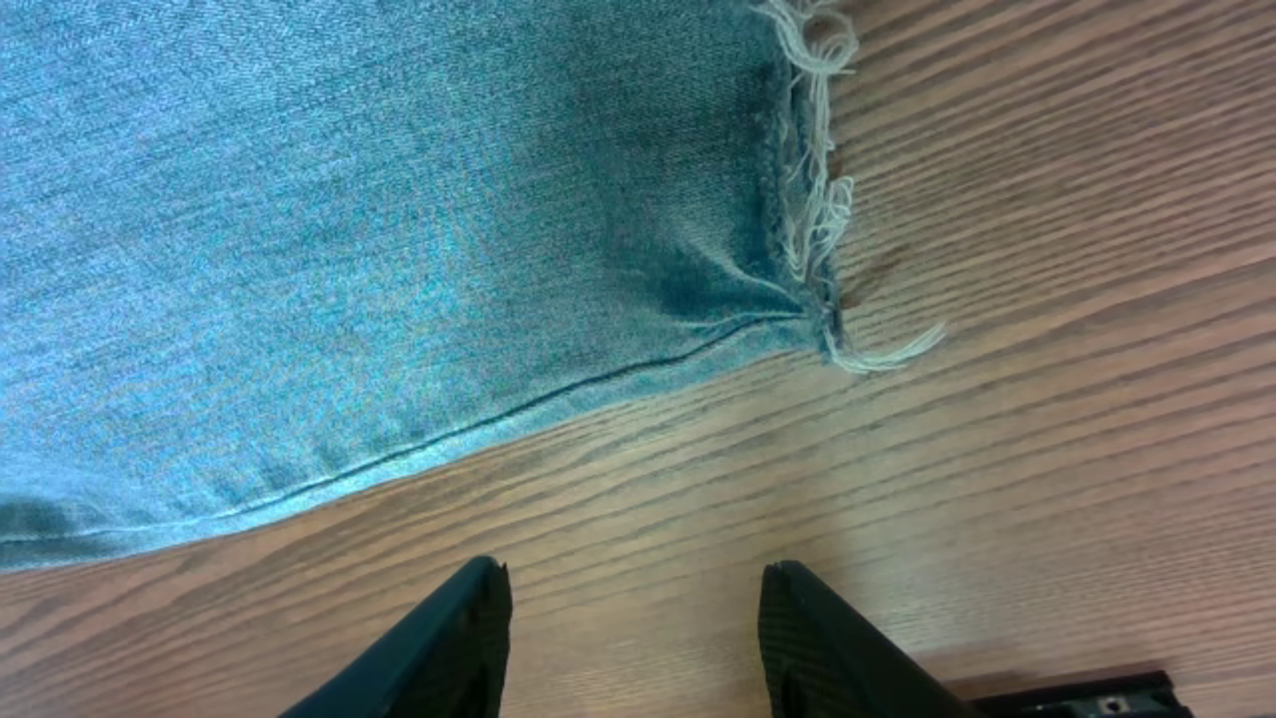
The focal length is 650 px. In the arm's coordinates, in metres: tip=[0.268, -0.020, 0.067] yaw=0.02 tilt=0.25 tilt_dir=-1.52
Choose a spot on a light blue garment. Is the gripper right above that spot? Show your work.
Light blue garment: at (391, 220)
Where the gripper would land: (631, 311)
Error right in the image ~ -0.052 m
Error up in the image ~ 0.023 m
Image right, in the arm's axes = (cos(yaw), sin(yaw)) = (cos(0.02), sin(0.02)) = (1.000, 0.020)
Image up, in the arm's axes = (-sin(yaw), cos(yaw)) = (-0.020, 1.000)
Move = error right * image right + error up * image up = -0.052 * (1.000, 0.020) + 0.023 * (-0.020, 1.000) = (-0.052, 0.022) m
Target = tip + move = (0.268, -0.020) + (-0.052, 0.022) = (0.216, 0.002) m
Length of the move = sqrt((-0.052)**2 + 0.022**2) = 0.056 m
Lined up (within 0.02 m)? 0.056 >= 0.02, so no
